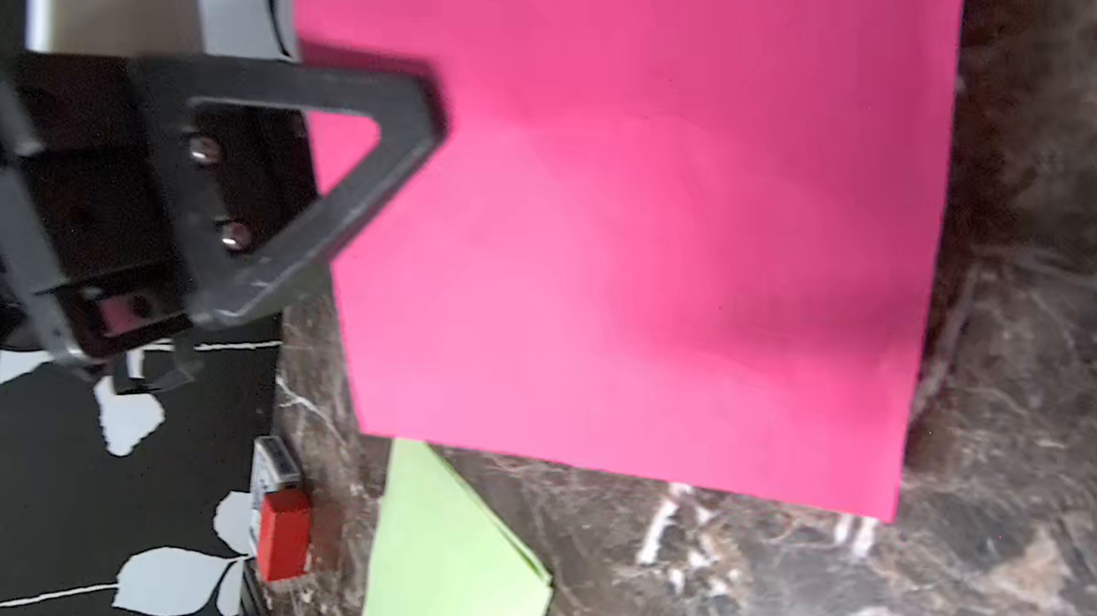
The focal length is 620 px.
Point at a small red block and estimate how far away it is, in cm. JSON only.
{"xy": [285, 517], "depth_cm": 45.9}
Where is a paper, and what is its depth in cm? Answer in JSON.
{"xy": [458, 583], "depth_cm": 29.9}
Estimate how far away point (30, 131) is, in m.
0.130
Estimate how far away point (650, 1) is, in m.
0.128
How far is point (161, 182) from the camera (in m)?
0.151
